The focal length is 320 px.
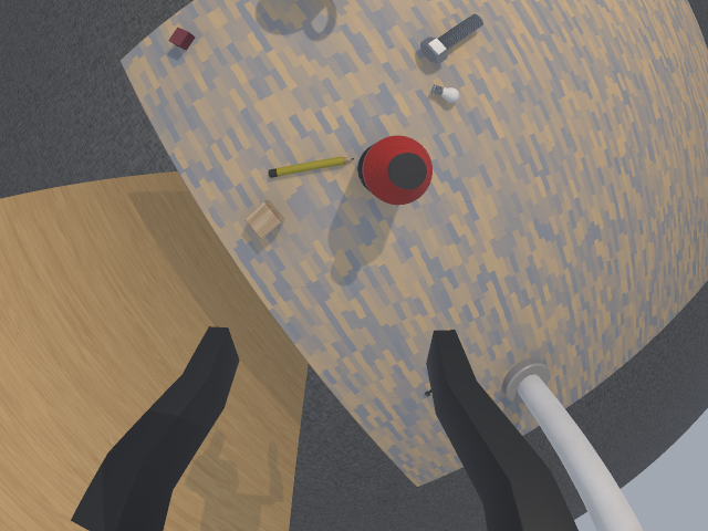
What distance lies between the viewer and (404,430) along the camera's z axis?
0.519m

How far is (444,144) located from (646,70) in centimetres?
46.4

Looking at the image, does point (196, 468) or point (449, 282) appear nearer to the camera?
point (449, 282)

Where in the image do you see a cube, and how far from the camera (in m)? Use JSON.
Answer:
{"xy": [264, 218], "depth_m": 0.366}

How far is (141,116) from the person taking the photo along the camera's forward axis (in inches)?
40.69

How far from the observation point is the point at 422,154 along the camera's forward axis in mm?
274

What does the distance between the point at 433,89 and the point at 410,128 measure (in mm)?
59

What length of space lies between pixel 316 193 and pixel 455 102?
0.212 metres

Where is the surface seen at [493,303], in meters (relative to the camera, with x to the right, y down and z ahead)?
(0.209, 0.057, 0.449)

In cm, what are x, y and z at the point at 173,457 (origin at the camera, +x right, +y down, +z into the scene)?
(-5.8, 6.1, 7.9)

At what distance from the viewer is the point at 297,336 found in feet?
1.476

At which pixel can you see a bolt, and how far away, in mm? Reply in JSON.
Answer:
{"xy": [440, 45], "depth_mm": 311}

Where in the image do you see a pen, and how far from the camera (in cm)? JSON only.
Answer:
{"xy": [309, 166], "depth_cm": 37.1}

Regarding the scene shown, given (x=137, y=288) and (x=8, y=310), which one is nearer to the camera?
(x=8, y=310)

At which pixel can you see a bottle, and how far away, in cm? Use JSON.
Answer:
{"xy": [399, 169], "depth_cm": 24.7}

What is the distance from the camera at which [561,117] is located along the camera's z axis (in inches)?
14.48

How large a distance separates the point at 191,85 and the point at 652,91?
2.485 feet

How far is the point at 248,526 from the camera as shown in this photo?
1.711 feet

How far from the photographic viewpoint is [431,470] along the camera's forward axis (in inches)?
22.21

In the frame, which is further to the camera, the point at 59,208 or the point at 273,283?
the point at 59,208

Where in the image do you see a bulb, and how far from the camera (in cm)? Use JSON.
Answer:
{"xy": [446, 93], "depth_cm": 34.3}

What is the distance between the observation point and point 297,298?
1.417ft
